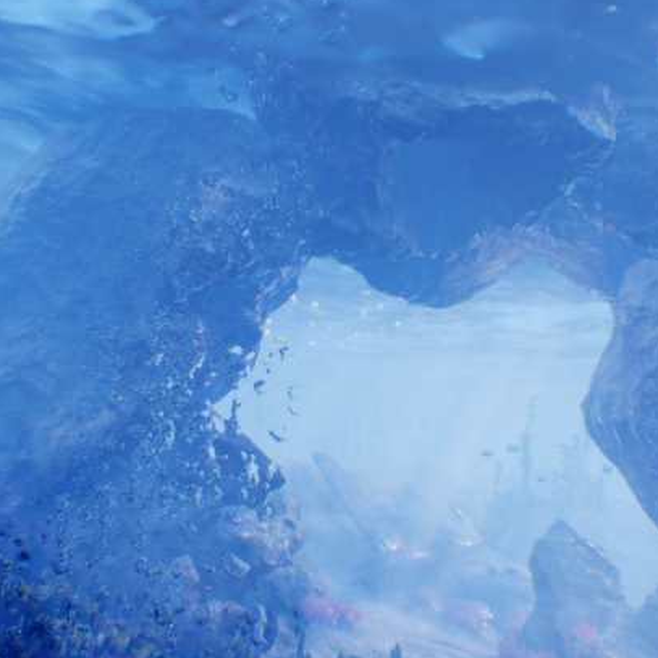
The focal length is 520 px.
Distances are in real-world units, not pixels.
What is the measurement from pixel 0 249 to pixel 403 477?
3898 cm

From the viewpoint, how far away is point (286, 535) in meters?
13.1

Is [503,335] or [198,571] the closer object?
[198,571]

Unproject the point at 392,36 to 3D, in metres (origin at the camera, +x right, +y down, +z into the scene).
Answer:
(1.15, -5.58, 10.00)

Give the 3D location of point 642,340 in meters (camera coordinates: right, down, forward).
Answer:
(7.37, 0.26, 13.10)

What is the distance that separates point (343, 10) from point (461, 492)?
40.0 m

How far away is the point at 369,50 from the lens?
1043cm

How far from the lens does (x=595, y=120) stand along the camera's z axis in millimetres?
10455

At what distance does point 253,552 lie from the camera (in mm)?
12044

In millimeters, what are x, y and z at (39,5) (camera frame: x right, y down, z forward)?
(-5801, -6466, 9785)

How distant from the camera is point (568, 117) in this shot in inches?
405

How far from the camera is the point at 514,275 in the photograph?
23377 mm

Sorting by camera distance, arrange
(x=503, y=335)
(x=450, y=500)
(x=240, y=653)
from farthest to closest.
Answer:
(x=503, y=335), (x=450, y=500), (x=240, y=653)

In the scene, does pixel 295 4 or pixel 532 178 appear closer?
pixel 295 4

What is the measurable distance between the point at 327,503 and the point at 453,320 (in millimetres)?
14160

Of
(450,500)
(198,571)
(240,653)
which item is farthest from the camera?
(450,500)

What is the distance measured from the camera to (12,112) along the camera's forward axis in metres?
13.8

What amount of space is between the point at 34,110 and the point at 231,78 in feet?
20.6

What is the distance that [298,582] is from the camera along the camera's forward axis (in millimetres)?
15125

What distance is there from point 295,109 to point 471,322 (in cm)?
2430

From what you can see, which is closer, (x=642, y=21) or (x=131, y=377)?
(x=642, y=21)

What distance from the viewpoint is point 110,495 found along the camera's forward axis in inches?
473

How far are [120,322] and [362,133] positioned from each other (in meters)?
7.74
